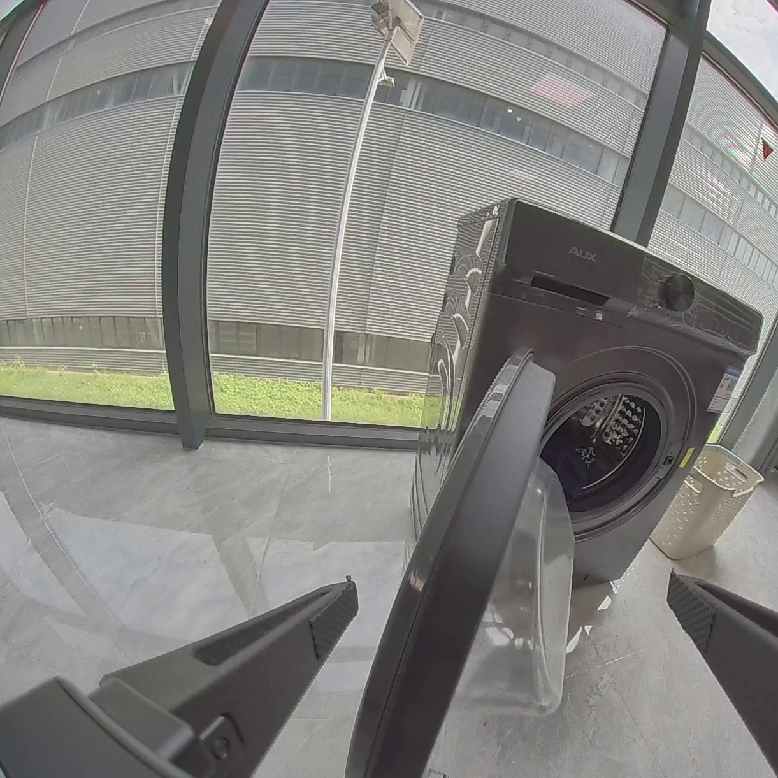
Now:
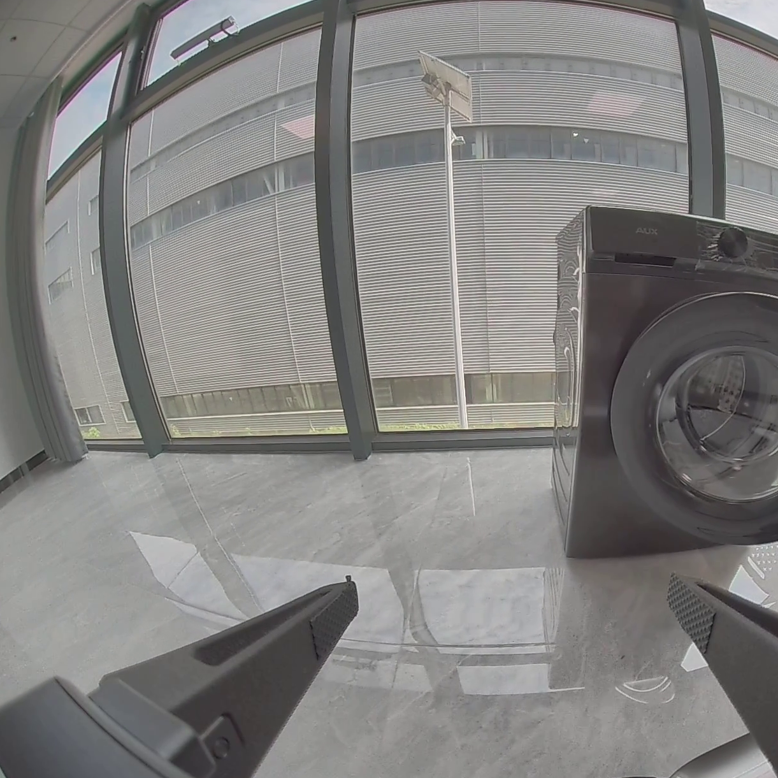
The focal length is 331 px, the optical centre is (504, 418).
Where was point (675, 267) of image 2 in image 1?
[603, 309]
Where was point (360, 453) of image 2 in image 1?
[190, 441]
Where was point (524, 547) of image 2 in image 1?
[374, 587]
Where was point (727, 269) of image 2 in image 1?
[662, 323]
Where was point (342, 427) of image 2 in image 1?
[170, 403]
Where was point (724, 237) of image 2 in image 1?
[670, 284]
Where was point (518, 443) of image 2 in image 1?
[377, 444]
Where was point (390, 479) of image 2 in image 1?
[223, 481]
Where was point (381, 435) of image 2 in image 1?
[218, 418]
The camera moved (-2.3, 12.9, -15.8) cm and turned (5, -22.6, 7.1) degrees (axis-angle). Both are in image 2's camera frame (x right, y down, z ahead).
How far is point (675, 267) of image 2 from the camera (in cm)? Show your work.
In image 1: (603, 309)
Lens distortion: too large to triangulate
Depth ≈ 53.8 cm
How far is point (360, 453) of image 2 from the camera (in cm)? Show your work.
In image 1: (190, 441)
Lens distortion: too large to triangulate
Depth ≈ 137.0 cm
